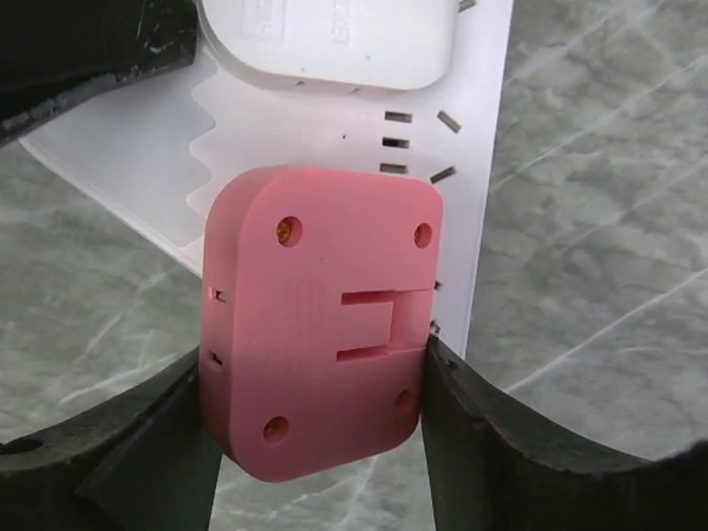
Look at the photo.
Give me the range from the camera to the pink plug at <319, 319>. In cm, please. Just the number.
11.6
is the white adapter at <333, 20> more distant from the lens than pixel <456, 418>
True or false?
True
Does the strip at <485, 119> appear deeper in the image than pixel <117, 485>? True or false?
True
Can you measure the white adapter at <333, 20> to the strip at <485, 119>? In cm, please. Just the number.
6.3
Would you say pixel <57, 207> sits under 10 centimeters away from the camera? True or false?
False
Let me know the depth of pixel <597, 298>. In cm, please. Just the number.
21.1
